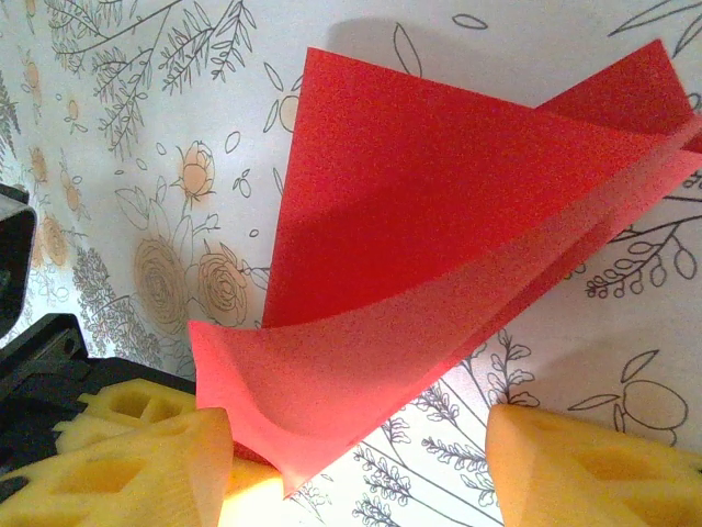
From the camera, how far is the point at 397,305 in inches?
3.51

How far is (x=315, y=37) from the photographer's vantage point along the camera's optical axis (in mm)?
101

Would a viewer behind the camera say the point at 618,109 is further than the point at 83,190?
No

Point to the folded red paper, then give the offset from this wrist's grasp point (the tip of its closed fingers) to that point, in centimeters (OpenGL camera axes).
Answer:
(439, 198), offset (1.6, 4.9, 0.6)

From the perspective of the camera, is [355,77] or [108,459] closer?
[108,459]

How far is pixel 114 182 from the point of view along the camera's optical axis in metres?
0.175

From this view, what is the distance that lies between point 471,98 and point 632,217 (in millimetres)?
35

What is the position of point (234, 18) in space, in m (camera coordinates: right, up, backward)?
(-0.033, 0.066, -0.115)

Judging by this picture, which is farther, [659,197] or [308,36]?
[308,36]

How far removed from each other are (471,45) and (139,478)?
0.303ft

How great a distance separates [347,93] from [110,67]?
0.379ft

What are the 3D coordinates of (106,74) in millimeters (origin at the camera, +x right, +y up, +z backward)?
(-94, 72, -161)

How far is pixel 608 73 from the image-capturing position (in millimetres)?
68

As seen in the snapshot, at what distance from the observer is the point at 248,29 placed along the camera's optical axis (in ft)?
0.370

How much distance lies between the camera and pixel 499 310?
8.3cm

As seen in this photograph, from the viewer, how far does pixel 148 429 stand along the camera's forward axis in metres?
0.079

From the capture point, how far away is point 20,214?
0.115m

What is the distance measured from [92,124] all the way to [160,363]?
0.342ft
